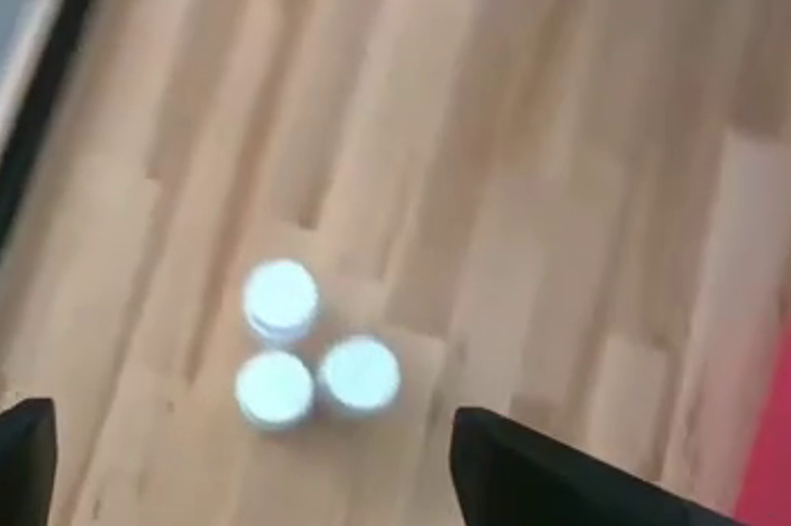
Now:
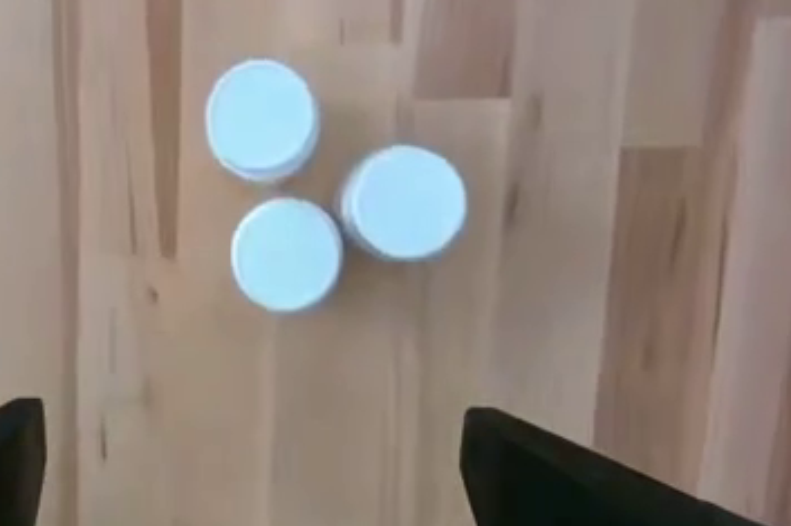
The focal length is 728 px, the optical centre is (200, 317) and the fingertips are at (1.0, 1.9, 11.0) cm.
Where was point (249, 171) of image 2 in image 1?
[265, 327]
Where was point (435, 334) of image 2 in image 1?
[364, 489]
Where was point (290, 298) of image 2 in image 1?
[272, 412]
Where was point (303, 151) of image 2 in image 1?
[304, 325]
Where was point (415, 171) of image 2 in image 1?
[373, 354]
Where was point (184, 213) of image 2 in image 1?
[208, 353]
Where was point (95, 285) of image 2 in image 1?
[129, 387]
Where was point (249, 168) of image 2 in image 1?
[265, 325]
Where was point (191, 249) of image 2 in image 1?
[206, 380]
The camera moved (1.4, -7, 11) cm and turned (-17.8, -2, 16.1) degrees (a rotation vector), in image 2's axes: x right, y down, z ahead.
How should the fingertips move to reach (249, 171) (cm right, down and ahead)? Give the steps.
Same point in image 1: (265, 327)
Lens distortion: small
With the camera's turn undone = (265, 327) rotated by (17.8, 2, -16.1) degrees = (262, 73)
Disparity in y = 73 - 171 = -98 px
Pixels from centre = 73 - 317 = -244 px
Depth = (focal length · move down - pixels from centre · move ahead) / disparity = (728 · (-7) - (-244) · 11) / (-98) = (-5096 - (-2684)) / (-98) = -2412 / (-98) = 24.6 cm
Right of the camera = (x - centre x) · depth / focal length = (249 - 200) · 24.6 / 728 = 1.7 cm
Down from the camera = (y - centre y) · depth / focal length = (171 - 317) · 24.6 / 728 = -4.9 cm
From the fingertips = (right, down, depth) - fingertips = (1.7, -4.9, 24.6) - (1.0, 1.9, 11.0) = (0.7, -6.8, 13.6) cm
Between the fingers? no
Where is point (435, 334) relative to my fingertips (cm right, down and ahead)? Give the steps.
Same point in image 1: (364, 489)
Lens distortion: small
With the camera's turn undone = (364, 489) rotated by (17.8, 2, -16.1) degrees = (398, 208)
Disparity in y = 208 - 334 = -126 px
Pixels from centre = 208 - 317 = -109 px
Depth = (focal length · move down - pixels from centre · move ahead) / disparity = (728 · (-7) - (-109) · 11) / (-126) = (-5096 - (-1199)) / (-126) = -3897 / (-126) = 30.9 cm
Right of the camera = (x - centre x) · depth / focal length = (435 - 200) · 30.9 / 728 = 10.0 cm
Down from the camera = (y - centre y) · depth / focal length = (334 - 317) · 30.9 / 728 = 0.7 cm
From the fingertips = (right, down, depth) - fingertips = (10.0, 0.7, 30.9) - (1.0, 1.9, 11.0) = (9.0, -1.2, 19.9) cm
Between the fingers? no
